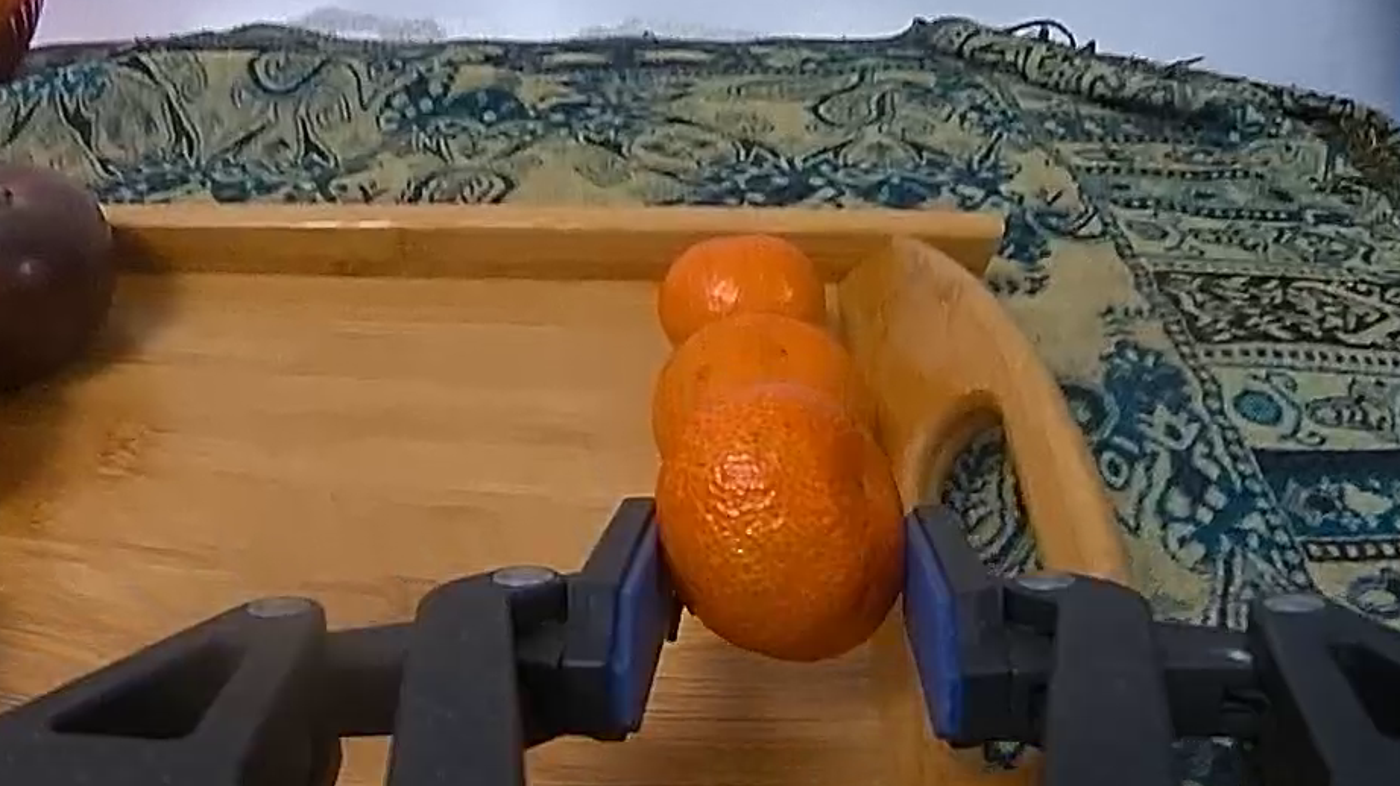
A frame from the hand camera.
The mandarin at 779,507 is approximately 1.2 in in width.
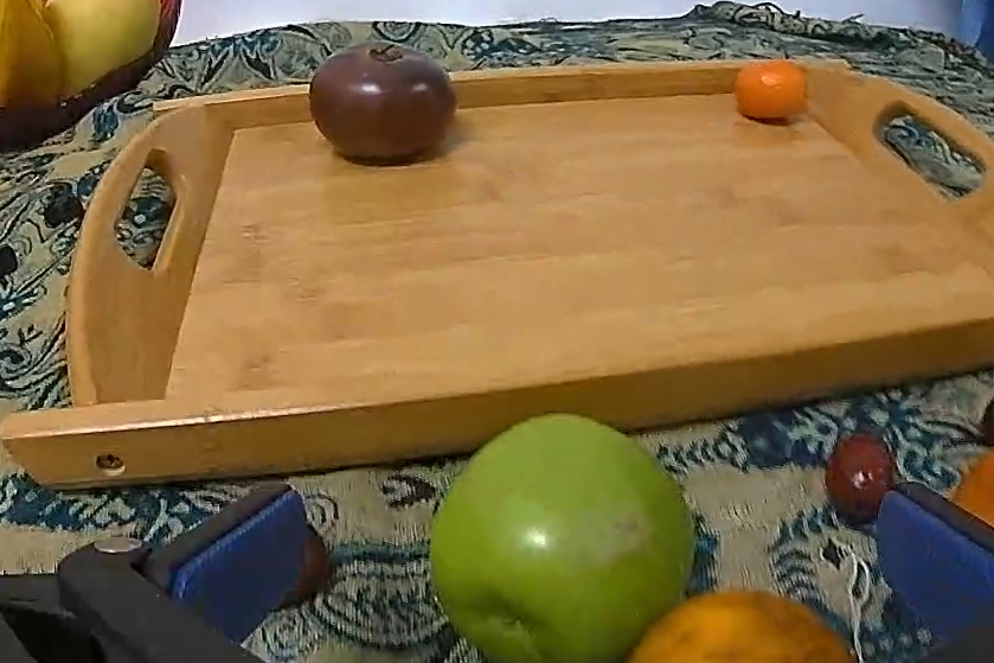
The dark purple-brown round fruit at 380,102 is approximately 2.6 in in width.
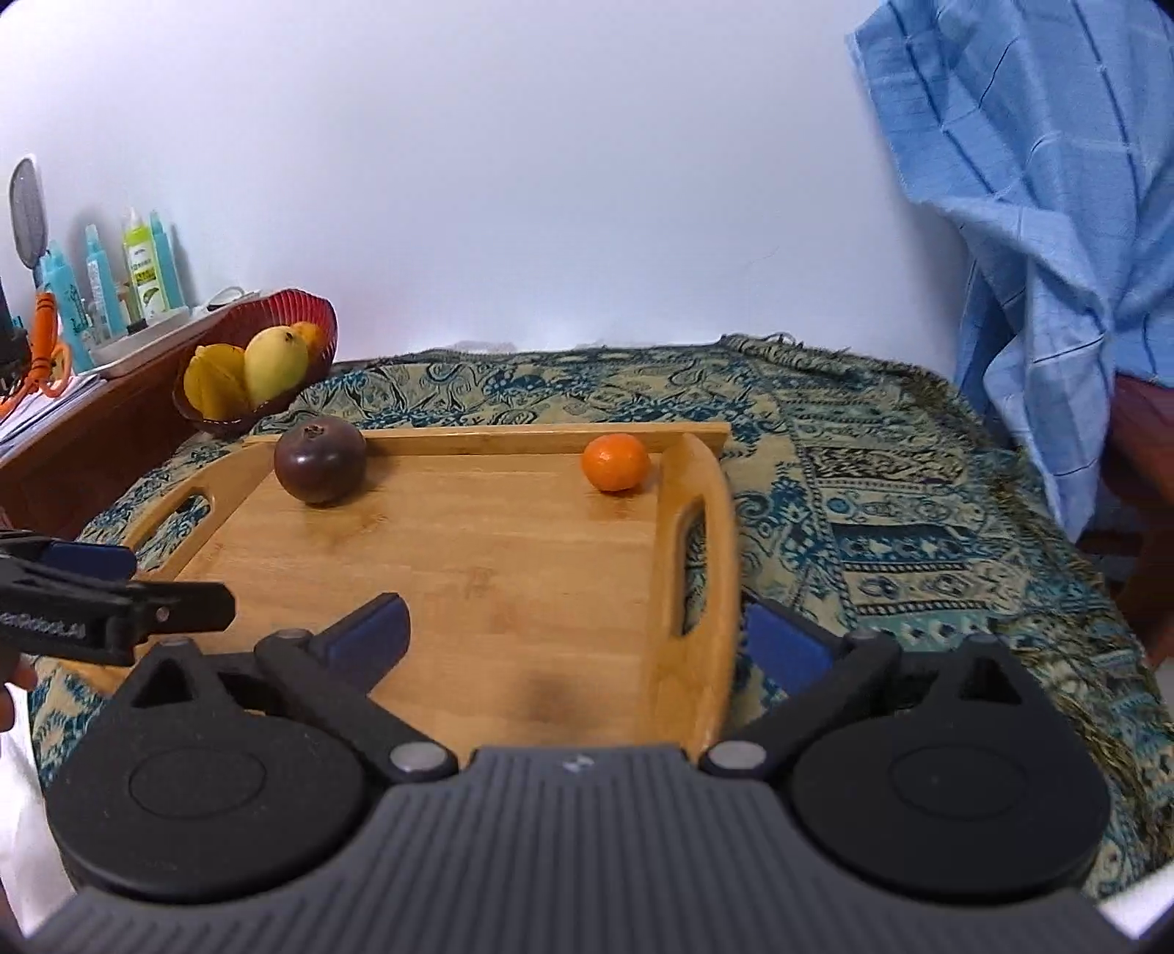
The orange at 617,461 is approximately 1.5 in in width.
